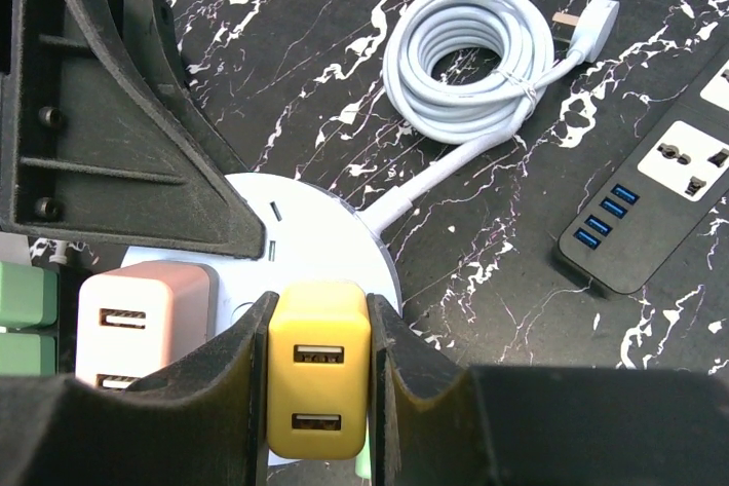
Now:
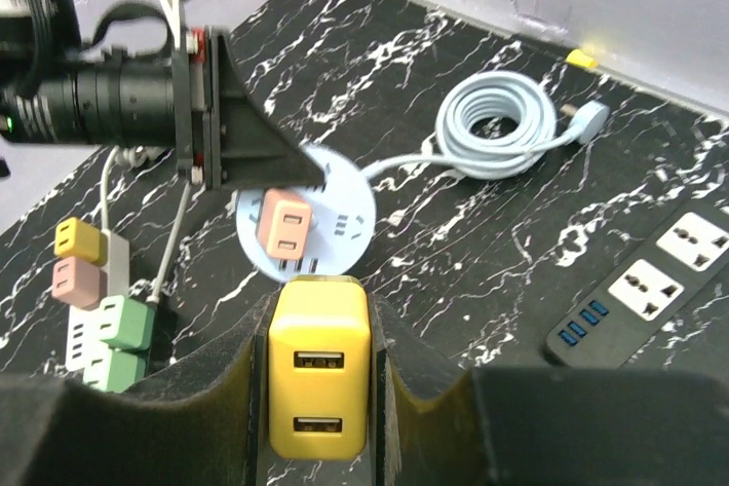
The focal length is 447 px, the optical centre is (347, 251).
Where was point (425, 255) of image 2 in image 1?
[391, 157]
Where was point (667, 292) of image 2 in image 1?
[717, 160]
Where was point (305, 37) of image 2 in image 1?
out of view
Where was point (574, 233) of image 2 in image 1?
[579, 103]
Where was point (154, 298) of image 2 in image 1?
[58, 257]
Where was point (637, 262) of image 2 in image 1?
[673, 125]
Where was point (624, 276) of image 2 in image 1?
[657, 147]
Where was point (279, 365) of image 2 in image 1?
moved
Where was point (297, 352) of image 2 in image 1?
moved
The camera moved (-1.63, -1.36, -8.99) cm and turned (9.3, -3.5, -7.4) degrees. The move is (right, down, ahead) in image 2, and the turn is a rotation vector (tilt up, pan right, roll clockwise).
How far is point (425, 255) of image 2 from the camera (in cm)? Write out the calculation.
Same point in image 1: (391, 157)
Lens distortion: small
Corrected for the turn = (391, 157) rotated by (-9.3, 3.5, 7.4) degrees = (425, 238)
Parallax in y = 238 − 255 = -17 px
Pixels from centre = 238 − 251 = -13 px
Depth = (focal length × move down − pixels from centre × move ahead) / parallax = (447 × (-1.36) − (-13) × (-8.99)) / (-17) = (-607.92 − 116.87) / (-17) = -724.79 / (-17) = 42.6 cm
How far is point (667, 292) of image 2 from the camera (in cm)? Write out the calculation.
Same point in image 1: (717, 160)
Lens distortion: small
Corrected for the turn = (717, 160) rotated by (-9.3, 3.5, 7.4) degrees = (765, 283)
Parallax in x = 765 − 667 = 98 px
Pixels from centre = 765 − 347 = 418 px
Depth = (focal length × move right − pixels from centre × move ahead) / parallax = (447 × (-1.63) − 418 × (-8.99)) / 98 = (-728.61 − (-3757.82)) / 98 = 3029.21 / 98 = 30.9 cm
